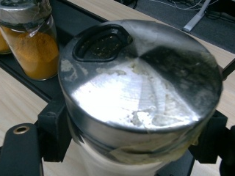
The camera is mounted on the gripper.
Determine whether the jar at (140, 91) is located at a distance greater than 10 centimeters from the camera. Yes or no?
No.
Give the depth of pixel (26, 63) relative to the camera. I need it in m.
Around 0.20 meters.
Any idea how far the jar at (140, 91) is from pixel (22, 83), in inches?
Roughly 9 inches.
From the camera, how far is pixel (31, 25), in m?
The depth is 0.16 meters.
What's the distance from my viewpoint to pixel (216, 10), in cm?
176 centimeters from the camera.
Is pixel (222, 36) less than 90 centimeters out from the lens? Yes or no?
No.
